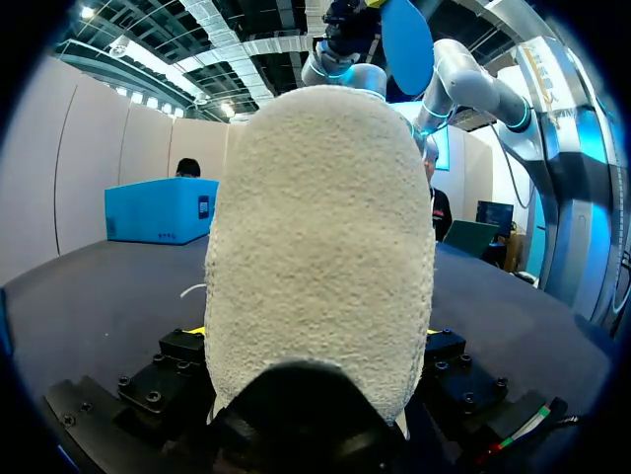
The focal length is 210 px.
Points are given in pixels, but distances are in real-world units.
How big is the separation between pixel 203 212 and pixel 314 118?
1.618 ft

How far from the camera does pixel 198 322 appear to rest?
0.145m

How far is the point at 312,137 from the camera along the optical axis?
4.9cm

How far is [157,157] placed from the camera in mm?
1697

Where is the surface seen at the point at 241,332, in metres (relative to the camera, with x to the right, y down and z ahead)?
(-0.018, 0.022, 0.045)

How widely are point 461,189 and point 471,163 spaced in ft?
1.404

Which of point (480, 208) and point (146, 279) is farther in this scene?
point (480, 208)

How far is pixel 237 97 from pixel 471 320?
21.086 ft

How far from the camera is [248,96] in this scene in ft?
15.332

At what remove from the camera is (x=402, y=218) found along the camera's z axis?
0.048 meters

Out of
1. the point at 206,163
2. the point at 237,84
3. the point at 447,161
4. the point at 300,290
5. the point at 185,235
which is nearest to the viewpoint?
the point at 300,290

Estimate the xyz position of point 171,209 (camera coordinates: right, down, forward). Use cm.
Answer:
(-29.4, -6.6, 35.4)

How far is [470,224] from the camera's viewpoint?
706mm

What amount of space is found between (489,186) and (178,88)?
6.686 meters

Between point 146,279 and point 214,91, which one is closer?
point 146,279

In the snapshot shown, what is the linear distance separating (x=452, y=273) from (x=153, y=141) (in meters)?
2.598

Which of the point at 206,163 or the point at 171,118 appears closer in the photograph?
the point at 171,118

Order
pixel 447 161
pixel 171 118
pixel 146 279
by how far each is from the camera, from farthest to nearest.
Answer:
pixel 171 118 > pixel 447 161 > pixel 146 279

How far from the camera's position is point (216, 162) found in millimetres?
2449

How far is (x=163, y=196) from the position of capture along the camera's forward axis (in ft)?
1.133

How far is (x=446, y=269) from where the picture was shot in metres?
0.299

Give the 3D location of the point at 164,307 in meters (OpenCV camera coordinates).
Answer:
(-0.143, 0.063, 0.155)

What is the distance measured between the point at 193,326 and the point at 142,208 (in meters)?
0.385
